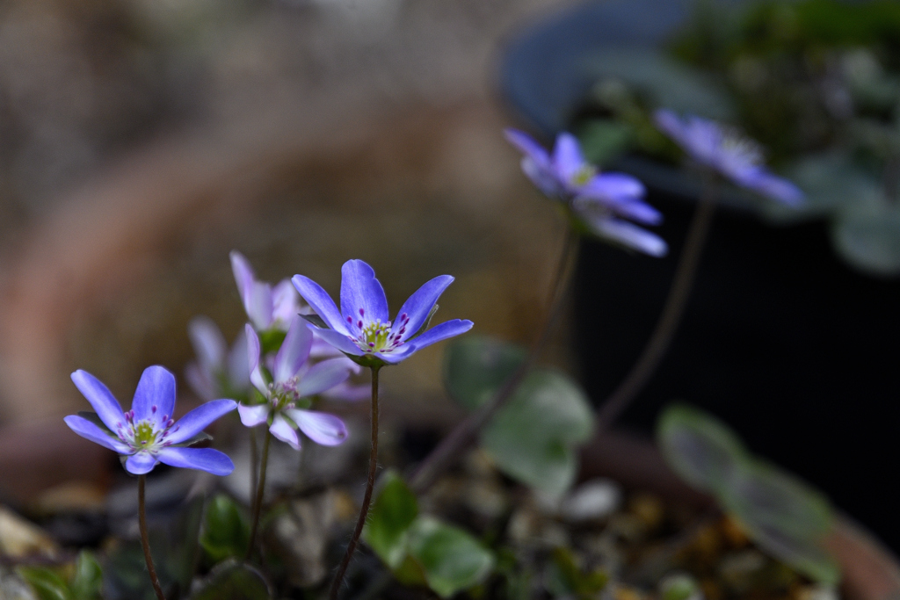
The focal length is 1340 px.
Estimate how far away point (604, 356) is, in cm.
35.0
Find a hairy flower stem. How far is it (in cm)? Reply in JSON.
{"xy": [509, 386], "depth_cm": 22.5}
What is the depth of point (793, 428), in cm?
31.2
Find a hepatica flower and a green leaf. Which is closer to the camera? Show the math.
Hepatica flower: at (374, 320), depth: about 18.7 cm
Green leaf: at (540, 432), depth: about 23.9 cm
Compare the depths: 18.7 < 23.9
Closer: hepatica flower
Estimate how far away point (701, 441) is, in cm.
25.6
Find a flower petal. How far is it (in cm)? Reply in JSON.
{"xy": [427, 339], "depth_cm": 17.7}
